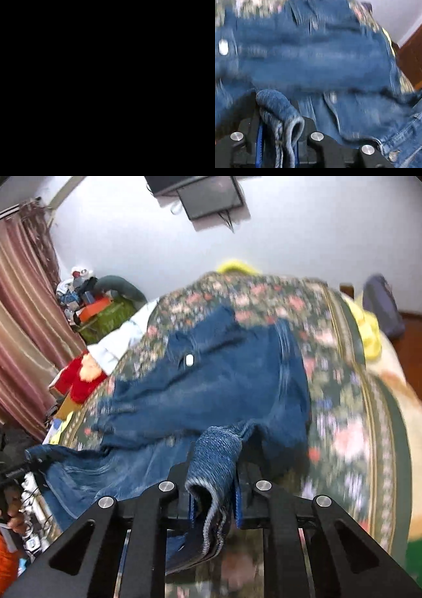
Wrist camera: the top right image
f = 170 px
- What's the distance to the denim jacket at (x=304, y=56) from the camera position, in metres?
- Approx. 0.363 metres
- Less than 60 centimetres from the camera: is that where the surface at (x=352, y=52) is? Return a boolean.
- True
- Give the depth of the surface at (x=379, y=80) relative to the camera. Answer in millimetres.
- Approx. 414 millimetres
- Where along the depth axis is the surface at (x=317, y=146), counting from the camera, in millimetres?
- Approx. 77 millimetres
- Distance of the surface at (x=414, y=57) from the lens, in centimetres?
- Approx. 208.0 centimetres
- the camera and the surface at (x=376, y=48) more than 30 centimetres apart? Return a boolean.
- True
